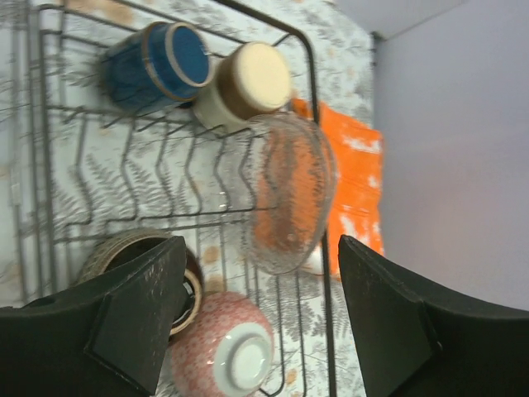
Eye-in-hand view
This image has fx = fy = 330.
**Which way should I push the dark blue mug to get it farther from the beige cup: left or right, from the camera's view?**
Left.

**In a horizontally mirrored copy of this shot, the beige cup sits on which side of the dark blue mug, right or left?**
Left.

